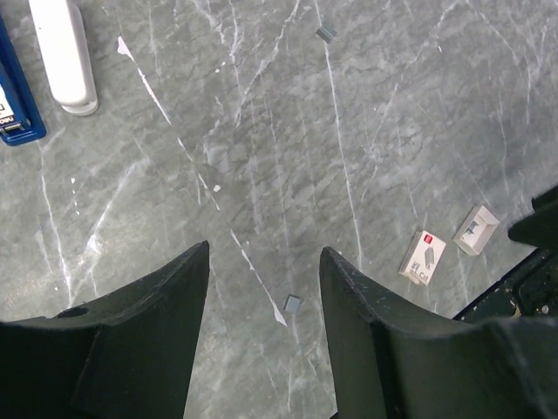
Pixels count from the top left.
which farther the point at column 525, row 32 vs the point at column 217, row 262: The point at column 525, row 32.
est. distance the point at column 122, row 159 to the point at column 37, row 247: 0.104 metres.
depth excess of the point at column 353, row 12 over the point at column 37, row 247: 0.104 metres.
